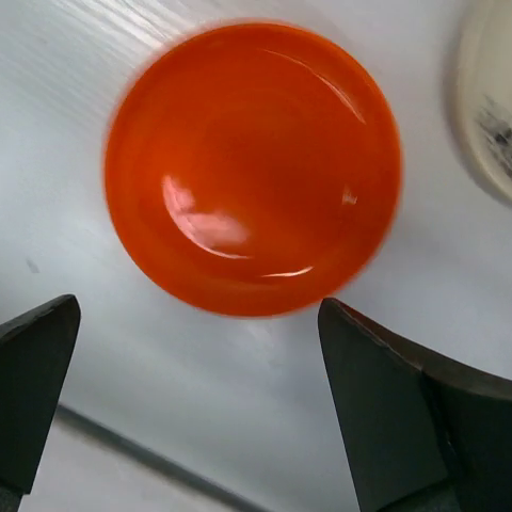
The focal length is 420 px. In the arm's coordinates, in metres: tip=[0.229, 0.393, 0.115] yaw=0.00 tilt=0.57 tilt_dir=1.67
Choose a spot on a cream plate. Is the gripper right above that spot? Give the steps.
Cream plate: at (502, 117)
Going straight down, the gripper lands at: (214, 239)
Gap right in the image ≈ 0.147 m
Gap up in the image ≈ 0.065 m
Image right, in the arm's axes = (cos(yaw), sin(yaw)) = (cos(0.00), sin(0.00)) = (1.000, 0.000)
Image up, in the arm's axes = (-sin(yaw), cos(yaw)) = (0.000, 1.000)
Move = gap right × image right + gap up × image up = 0.147 × (1.000, 0.000) + 0.065 × (0.000, 1.000) = (0.147, 0.065) m
New position = tip + move = (0.229, 0.393) + (0.147, 0.065) = (0.376, 0.458) m
Length of the move = √(0.147² + 0.065²) = 0.161 m
Lined up (within 0.02 m)? 0.161 ≥ 0.02, so no
